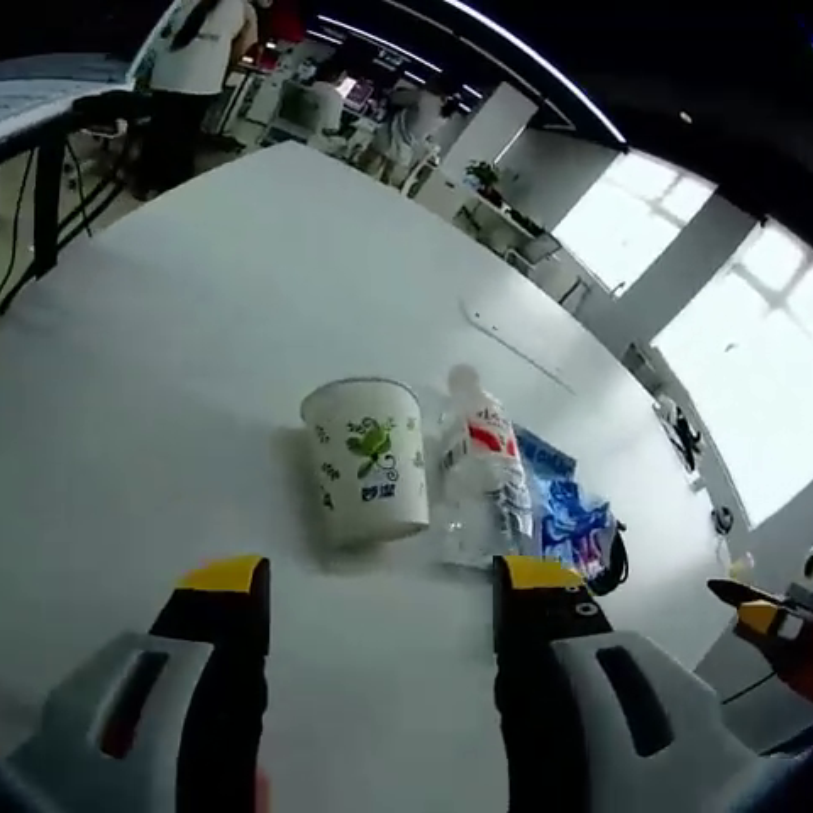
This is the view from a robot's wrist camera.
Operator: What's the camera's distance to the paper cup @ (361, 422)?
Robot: Approximately 18.6 cm
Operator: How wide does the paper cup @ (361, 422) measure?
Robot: Approximately 5.9 cm
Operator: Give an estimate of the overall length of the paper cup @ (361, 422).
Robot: Approximately 8.7 cm
